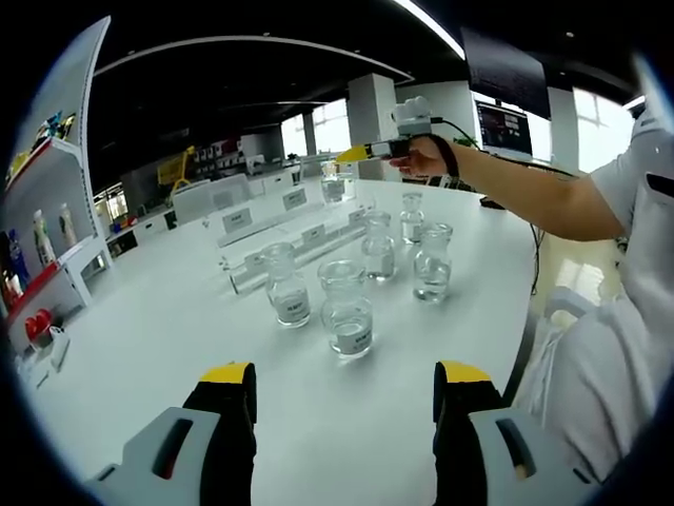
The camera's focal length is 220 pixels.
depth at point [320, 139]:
5.26 metres
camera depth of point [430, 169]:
0.38 metres
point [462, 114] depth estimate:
3.39 metres
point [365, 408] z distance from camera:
0.15 metres
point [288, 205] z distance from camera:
0.40 metres
